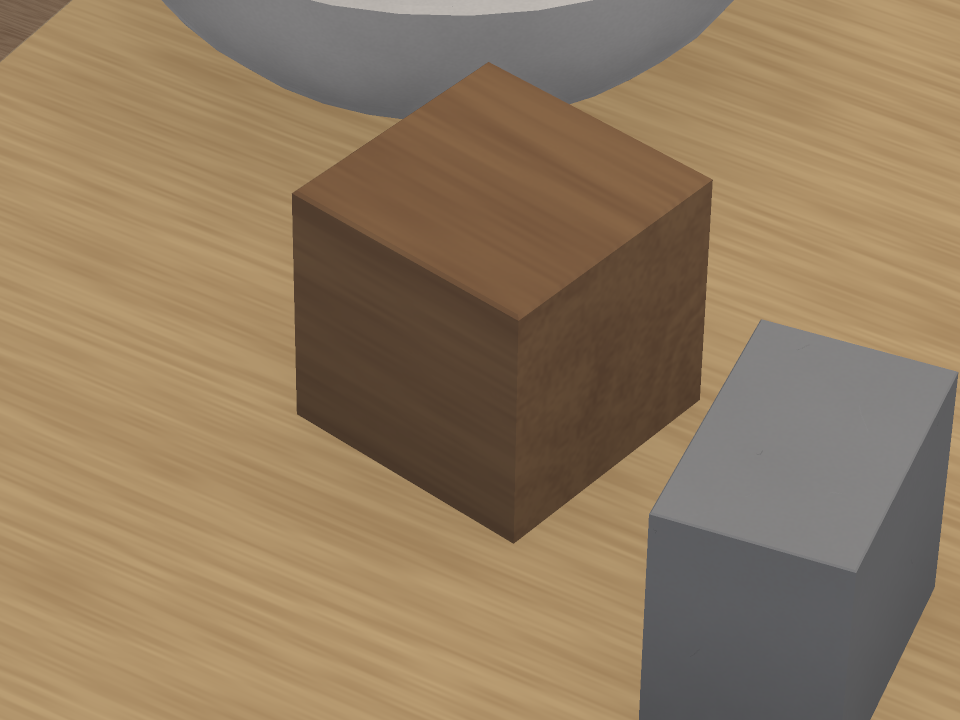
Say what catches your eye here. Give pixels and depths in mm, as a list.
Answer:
- block (797, 534): 700 mm

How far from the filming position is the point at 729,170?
0.861m

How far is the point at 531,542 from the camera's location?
77.5 cm

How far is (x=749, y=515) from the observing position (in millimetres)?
703

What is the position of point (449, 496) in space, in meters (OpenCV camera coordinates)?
(-0.006, 0.025, 0.780)

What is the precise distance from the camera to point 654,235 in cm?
76.3

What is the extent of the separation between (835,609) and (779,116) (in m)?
0.198

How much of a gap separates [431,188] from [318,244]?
0.023 meters

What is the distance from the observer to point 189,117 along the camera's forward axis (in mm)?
873

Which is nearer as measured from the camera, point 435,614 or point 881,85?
point 435,614

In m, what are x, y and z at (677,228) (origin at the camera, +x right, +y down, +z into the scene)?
(0.036, -0.024, 0.768)

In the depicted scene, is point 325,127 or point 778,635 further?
point 325,127

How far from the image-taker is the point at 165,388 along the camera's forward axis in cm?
80.7

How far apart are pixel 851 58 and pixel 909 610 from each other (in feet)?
0.590

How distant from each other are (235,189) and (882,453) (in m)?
0.189

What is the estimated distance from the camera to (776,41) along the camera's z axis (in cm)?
89.6

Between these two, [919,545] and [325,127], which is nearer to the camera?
[919,545]

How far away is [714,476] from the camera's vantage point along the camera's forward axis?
711 mm
